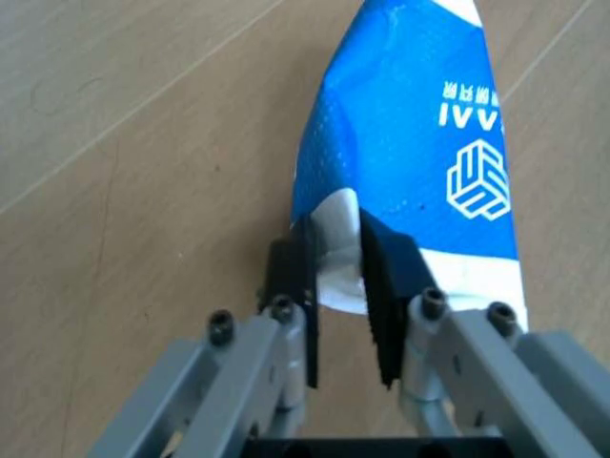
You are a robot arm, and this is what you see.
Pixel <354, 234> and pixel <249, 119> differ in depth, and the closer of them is pixel <354, 234>.
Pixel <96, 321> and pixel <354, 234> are twelve centimetres apart.
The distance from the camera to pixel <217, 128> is eighteen centimetres.
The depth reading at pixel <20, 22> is twenty centimetres.
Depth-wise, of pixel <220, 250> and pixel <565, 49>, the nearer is pixel <220, 250>.
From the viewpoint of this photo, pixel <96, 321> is fifteen centimetres away.
